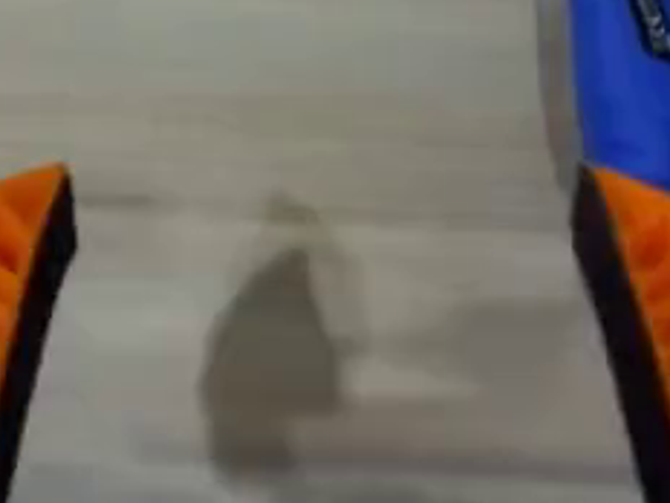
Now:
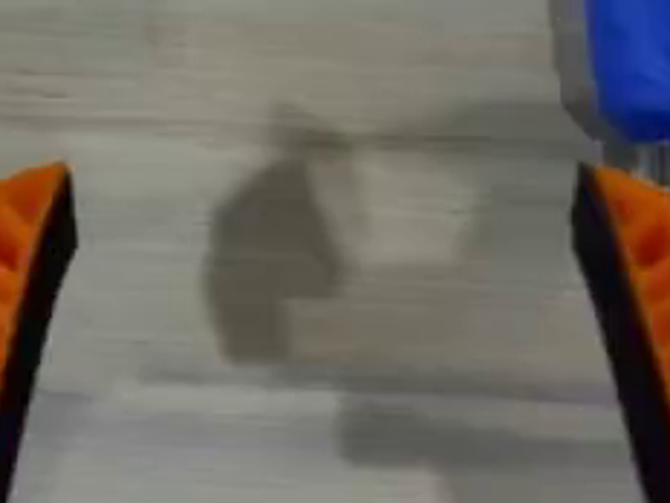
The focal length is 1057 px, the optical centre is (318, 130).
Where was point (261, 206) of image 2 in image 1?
[259, 284]
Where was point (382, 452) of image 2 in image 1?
out of view
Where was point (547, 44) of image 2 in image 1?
[538, 127]
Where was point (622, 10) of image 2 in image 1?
[608, 84]
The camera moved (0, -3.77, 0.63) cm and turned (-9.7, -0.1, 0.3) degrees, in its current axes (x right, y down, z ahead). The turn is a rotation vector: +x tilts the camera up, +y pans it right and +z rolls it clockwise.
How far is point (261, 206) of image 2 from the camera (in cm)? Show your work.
In image 1: (259, 284)
Lens distortion: small
Without the rotation = (259, 284) rotated by (9.7, 0.1, -0.3) degrees = (262, 104)
Parallax in y = 104 - 206 = -102 px
Pixels from centre = 104 - 130 = -26 px
Depth = (focal length · move down - pixels from centre · move ahead) / parallax = (1057 · (-3.77) - (-26) · 0.63) / (-102) = (-3984.89 - (-16.38)) / (-102) = -3968.51 / (-102) = 38.9 cm
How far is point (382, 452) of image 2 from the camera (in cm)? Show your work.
In image 1: out of view, so can't triangulate
Estimated depth ≈ 38.6 cm
